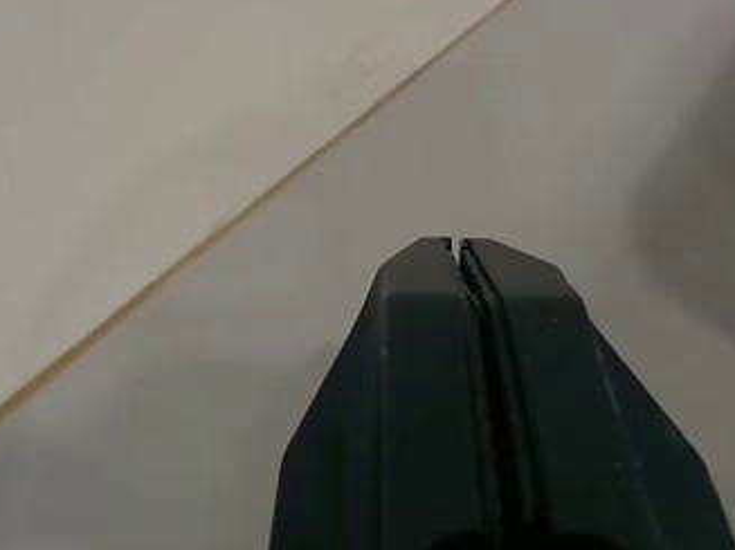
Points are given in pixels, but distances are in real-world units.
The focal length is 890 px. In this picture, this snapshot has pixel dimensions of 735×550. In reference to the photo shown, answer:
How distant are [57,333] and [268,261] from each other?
0.048 meters

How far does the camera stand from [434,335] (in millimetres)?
73

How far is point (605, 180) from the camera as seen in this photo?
20.2 cm

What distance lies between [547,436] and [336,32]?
0.695ft

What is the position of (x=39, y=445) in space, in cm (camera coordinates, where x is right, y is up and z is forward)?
(-6.4, -3.3, 17.8)

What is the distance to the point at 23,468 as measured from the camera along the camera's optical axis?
17.4cm

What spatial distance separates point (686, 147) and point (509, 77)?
0.052m

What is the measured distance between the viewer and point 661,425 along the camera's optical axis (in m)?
0.068

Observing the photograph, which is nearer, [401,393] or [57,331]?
[401,393]

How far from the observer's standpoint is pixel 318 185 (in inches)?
8.56

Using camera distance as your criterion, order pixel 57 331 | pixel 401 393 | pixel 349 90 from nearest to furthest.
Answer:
1. pixel 401 393
2. pixel 57 331
3. pixel 349 90

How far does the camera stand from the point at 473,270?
86 millimetres

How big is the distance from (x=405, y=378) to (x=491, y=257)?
0.024 meters

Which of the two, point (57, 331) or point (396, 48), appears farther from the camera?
point (396, 48)

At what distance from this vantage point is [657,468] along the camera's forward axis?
0.064 meters

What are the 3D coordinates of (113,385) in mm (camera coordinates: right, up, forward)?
(-52, -22, 186)

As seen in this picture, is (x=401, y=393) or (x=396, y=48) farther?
(x=396, y=48)

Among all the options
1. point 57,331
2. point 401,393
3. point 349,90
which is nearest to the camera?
point 401,393

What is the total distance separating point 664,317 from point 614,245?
0.068 feet

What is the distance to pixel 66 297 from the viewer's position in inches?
7.99

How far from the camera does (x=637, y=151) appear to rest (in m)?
0.207

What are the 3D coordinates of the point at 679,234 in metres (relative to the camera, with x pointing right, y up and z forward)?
(0.067, 0.009, 0.188)
